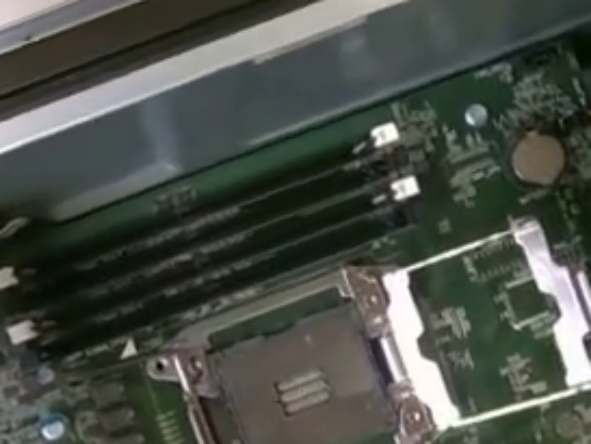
Query: What is the distance between point <289, 161> and point <369, 423>, measured point to point, in mm? No need to be exact.
Result: 102
Query: how far is point <61, 239> from point <291, 196> in real life
(in mm) No need to be exact.
Result: 87
Query: What depth does the camera see point <304, 124> at, in mm? No need to be exact.
Result: 323
Query: For the log: distance between point <141, 3> and point <87, 165>, in mm? No need to be exact.
Result: 101
Query: Point <291, 196> — depth, in mm? No need to be exact.
Result: 324
Query: Okay, point <289, 161> versus point <141, 3>: which one's closer to the camera?
Result: point <141, 3>
